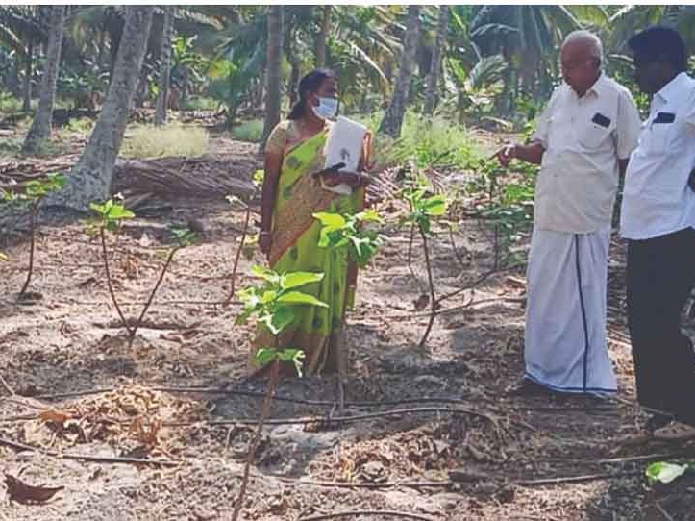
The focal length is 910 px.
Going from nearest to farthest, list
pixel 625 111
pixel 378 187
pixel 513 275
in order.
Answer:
pixel 625 111
pixel 513 275
pixel 378 187

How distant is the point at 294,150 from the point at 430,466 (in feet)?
5.20

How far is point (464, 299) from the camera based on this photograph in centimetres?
617

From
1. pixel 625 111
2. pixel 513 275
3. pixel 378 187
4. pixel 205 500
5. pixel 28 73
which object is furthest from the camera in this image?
pixel 28 73

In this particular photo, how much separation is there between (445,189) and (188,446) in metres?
6.90

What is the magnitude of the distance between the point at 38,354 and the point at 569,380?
2.55 meters

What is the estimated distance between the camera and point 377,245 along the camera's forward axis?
345 centimetres

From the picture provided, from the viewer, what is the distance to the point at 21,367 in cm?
435

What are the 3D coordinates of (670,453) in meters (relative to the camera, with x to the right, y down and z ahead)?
(1.14, 0.68, 3.19)

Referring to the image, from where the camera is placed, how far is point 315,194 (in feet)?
13.4

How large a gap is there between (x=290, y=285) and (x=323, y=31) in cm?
1890

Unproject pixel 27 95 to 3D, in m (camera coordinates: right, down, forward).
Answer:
(-9.89, -5.09, 28.18)

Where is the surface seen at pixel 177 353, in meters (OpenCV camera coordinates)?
(-0.88, 0.48, 4.69)

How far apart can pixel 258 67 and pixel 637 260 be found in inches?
1005

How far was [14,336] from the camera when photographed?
476 centimetres

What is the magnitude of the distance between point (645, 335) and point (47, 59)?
13653 millimetres

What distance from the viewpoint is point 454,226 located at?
5.15 meters

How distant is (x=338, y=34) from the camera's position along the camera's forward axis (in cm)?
2780

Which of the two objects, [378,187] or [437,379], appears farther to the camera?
[378,187]

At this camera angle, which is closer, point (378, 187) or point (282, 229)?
point (282, 229)

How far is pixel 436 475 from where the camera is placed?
10.4 ft

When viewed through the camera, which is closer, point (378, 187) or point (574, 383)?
point (574, 383)

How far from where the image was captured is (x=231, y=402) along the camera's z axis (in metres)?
3.95
